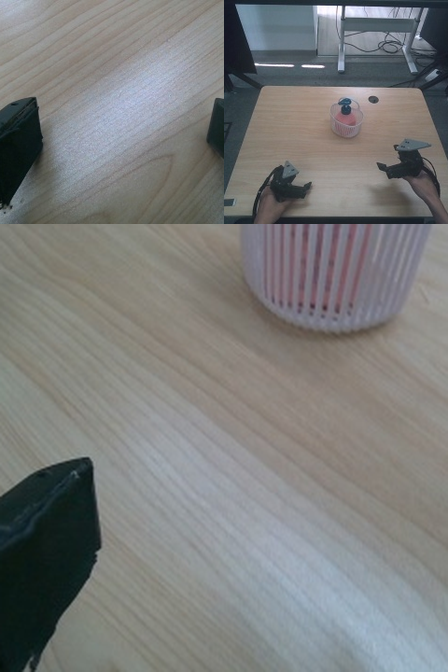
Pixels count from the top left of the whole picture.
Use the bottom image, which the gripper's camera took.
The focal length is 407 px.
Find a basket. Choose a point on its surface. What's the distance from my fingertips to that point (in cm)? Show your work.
Where the fingertips would meet: pixel (286, 471), depth ≈ 11.2 cm
Basket: pixel (336, 270), depth ≈ 21.4 cm
Forward = object depth - fingertip depth = 21.4 - 11.2 = 10.2 cm
Right of the fingertips ≈ 3.5 cm
Down from the fingertips ≈ -10.1 cm
Straight-line distance = sqrt(forward^2 + right^2 + down^2) = sqrt(10.2^2 + 3.5^2 + (-10.1)^2) = 14.8 cm
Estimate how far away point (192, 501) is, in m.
0.197
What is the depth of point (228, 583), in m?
0.175
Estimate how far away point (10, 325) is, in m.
0.274
